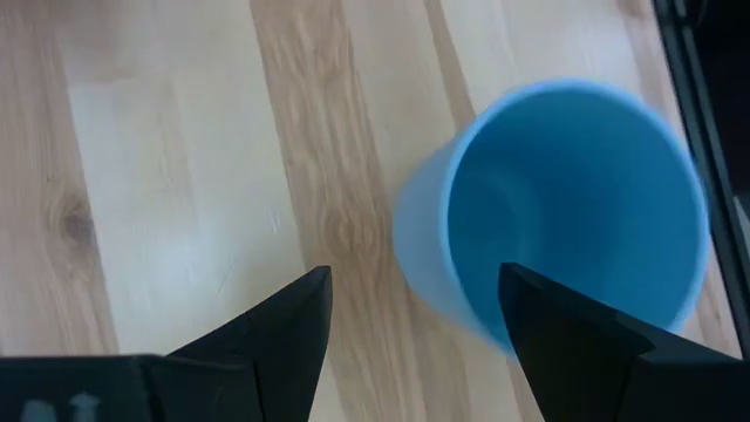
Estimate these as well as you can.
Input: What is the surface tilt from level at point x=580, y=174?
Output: 89 degrees.
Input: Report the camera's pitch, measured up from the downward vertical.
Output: 10 degrees.
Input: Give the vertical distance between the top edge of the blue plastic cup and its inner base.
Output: 88 millimeters.
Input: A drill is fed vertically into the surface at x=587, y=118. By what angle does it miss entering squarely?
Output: 87 degrees.
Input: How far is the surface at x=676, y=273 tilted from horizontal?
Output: 73 degrees.
